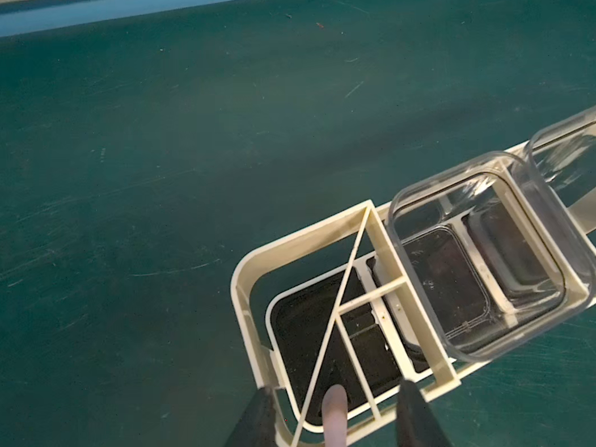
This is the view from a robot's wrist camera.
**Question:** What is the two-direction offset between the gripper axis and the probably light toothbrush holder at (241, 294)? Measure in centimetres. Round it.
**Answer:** Left 4 centimetres, then down 3 centimetres

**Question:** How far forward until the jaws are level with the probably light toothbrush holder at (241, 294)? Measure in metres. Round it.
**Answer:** Approximately 0.06 metres

